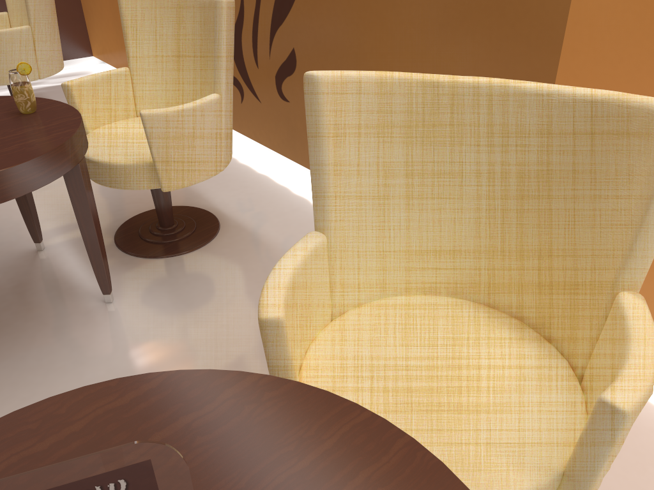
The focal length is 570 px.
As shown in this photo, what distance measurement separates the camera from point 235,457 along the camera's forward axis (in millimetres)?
755

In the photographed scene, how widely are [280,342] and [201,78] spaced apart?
5.89ft

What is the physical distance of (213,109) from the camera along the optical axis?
2.16 m

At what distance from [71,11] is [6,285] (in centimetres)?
359

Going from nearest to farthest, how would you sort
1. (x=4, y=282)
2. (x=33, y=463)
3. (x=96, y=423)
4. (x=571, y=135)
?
1. (x=33, y=463)
2. (x=96, y=423)
3. (x=571, y=135)
4. (x=4, y=282)

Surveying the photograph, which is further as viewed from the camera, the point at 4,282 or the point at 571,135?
the point at 4,282

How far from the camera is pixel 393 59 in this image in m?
2.23

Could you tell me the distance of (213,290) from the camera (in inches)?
87.9

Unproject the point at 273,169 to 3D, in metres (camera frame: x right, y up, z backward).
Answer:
(-0.30, 0.43, -3.23)

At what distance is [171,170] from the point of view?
7.06ft

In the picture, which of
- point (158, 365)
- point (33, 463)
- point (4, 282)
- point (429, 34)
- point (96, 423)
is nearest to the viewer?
point (33, 463)

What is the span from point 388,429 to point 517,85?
0.76 metres

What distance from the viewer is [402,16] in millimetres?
2118

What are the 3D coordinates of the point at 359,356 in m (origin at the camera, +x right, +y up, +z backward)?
(0.07, -0.24, -1.23)

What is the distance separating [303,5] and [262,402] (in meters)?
2.16

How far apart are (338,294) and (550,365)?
1.60ft

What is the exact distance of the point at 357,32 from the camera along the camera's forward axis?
2.34 meters

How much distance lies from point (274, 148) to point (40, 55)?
1.68m

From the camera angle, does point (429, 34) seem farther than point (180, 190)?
No

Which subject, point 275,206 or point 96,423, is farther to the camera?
point 275,206

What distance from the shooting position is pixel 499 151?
1.23 metres

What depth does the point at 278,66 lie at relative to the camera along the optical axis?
113 inches

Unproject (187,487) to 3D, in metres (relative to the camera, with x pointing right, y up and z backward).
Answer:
(-0.10, -0.17, -0.40)
